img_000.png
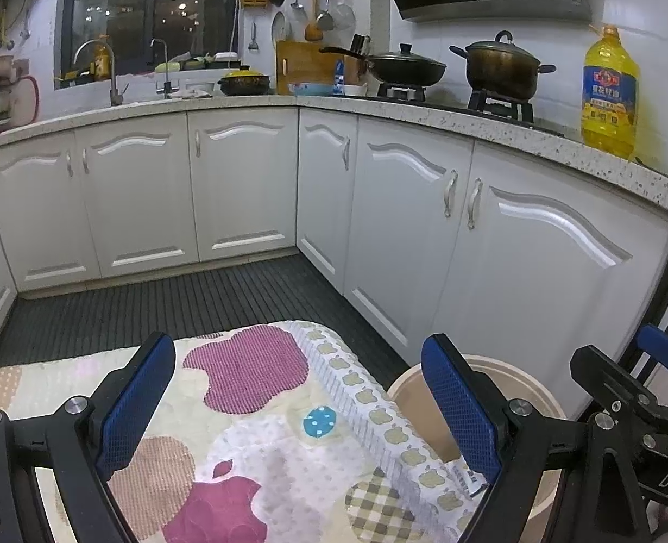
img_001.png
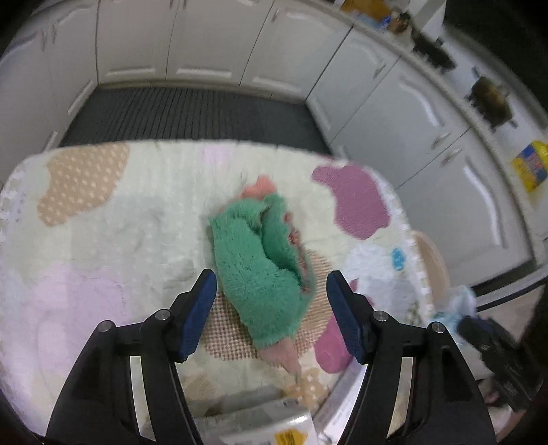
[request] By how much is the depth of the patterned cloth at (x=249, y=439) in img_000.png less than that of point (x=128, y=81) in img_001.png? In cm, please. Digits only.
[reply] 56.0
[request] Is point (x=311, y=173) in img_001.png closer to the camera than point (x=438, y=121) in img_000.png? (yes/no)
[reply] Yes.
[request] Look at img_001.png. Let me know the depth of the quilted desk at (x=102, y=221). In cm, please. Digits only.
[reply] 13.8
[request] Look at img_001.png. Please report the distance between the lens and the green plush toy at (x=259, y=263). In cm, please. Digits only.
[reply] 13.5
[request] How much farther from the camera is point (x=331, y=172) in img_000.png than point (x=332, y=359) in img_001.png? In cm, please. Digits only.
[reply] 100.7
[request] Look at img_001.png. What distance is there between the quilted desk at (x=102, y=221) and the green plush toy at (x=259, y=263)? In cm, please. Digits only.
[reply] 13.9
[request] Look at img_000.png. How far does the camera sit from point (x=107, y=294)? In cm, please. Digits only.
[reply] 119.0
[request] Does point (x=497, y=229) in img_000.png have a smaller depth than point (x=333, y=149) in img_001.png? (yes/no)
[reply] Yes.
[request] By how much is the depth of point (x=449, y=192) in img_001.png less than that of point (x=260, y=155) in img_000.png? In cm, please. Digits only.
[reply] 81.0
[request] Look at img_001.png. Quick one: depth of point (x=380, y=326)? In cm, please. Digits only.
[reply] 6.7
